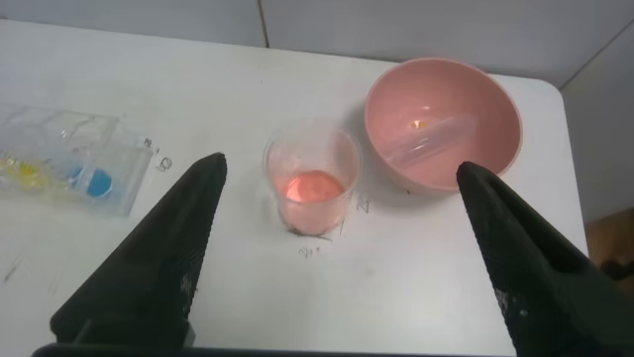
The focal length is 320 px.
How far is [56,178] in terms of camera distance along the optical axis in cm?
32.8

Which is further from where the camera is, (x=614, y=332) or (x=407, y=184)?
(x=407, y=184)

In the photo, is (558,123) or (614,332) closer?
(614,332)

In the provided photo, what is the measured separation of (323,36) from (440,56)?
0.151m

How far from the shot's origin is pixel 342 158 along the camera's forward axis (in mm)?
326

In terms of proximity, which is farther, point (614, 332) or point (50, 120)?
point (50, 120)

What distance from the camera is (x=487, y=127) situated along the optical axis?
33.3 cm

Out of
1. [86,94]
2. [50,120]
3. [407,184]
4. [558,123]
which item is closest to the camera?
[407,184]

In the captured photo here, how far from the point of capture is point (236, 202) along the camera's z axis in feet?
1.161

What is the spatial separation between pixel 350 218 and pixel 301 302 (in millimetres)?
99

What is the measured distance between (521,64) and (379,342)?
37.4 centimetres

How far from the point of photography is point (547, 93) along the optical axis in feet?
1.320

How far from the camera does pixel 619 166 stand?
58.7 centimetres

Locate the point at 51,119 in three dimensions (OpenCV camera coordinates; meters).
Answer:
(-0.276, -0.065, 0.333)

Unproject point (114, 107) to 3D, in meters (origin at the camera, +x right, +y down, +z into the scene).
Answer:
(-0.256, -0.095, 0.407)

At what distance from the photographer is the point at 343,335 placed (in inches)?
11.85

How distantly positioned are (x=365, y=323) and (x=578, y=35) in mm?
391

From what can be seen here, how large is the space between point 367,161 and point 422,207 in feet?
0.262

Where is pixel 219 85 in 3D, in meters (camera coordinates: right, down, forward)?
(-0.124, -0.125, 0.417)

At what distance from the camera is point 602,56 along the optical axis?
14.81 inches

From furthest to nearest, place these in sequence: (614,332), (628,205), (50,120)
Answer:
1. (628,205)
2. (50,120)
3. (614,332)

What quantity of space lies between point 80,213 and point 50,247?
4.4 cm

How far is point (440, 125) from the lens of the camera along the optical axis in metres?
0.368
